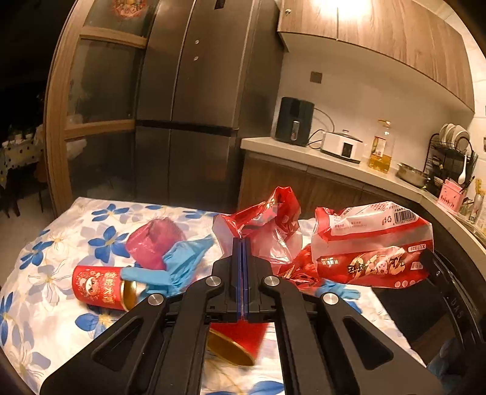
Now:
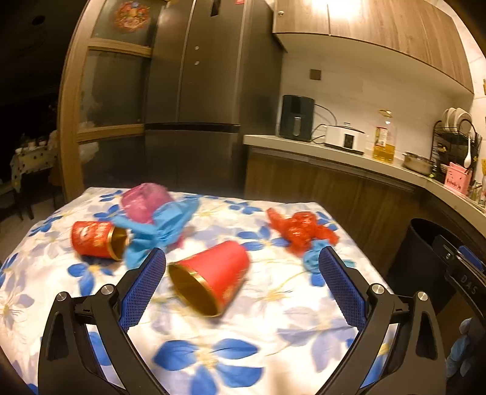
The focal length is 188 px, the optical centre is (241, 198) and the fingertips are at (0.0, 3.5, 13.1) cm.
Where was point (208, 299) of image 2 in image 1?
[244, 357]
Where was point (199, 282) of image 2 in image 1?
[236, 347]
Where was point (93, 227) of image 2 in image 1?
[98, 279]
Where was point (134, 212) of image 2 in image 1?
[142, 256]
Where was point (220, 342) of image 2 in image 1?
[253, 387]
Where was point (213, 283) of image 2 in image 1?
[250, 346]
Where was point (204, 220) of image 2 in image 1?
[214, 251]
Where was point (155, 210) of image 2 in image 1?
[166, 252]
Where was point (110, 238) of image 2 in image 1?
[121, 294]
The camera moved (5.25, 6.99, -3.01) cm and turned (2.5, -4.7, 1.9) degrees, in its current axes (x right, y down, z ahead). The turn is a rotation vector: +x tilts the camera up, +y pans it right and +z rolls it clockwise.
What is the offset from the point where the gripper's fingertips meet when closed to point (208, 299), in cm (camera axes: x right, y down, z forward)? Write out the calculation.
In image 1: (244, 357)
Lens distortion: too large to triangulate
Depth ≈ 19.5 cm
Right of the camera ≈ -3.9 cm
Down from the camera ≈ 11.7 cm
Offset = (right, down, depth) − fingertips = (-3.9, 11.7, 19.5) − (0.0, 3.5, 13.1) = (-3.9, 8.2, 6.4) cm
Between the fingers? no
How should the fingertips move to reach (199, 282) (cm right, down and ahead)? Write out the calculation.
In image 1: (236, 347)
Lens distortion: too large to triangulate
Depth ≈ 15.8 cm
Right of the camera ≈ -3.9 cm
Down from the camera ≈ 7.7 cm
Offset = (right, down, depth) − fingertips = (-3.9, 7.7, 15.8) − (0.0, 3.5, 13.1) = (-3.9, 4.2, 2.7) cm
Between the fingers? no
